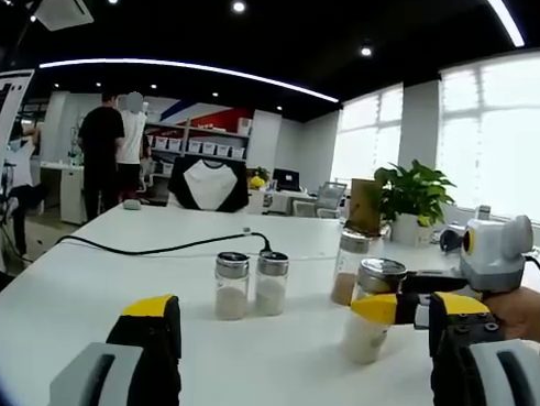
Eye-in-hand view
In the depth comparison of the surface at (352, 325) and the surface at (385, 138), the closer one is the surface at (352, 325).
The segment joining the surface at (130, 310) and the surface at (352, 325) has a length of 21.5 centimeters.
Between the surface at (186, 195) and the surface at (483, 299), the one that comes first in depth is the surface at (483, 299).
